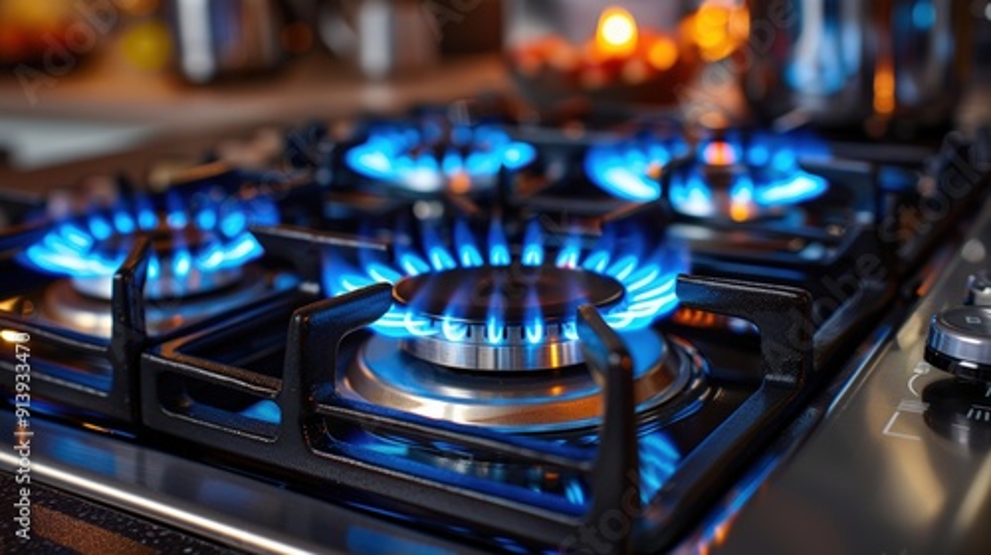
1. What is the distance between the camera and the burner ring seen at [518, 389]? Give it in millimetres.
582 millimetres
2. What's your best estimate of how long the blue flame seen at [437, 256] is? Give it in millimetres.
139 millimetres
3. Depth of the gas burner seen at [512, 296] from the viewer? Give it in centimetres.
61.4 centimetres
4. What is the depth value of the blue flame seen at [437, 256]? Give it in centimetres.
68.5 centimetres
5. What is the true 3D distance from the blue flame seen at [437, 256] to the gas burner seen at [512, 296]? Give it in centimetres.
7.8 centimetres
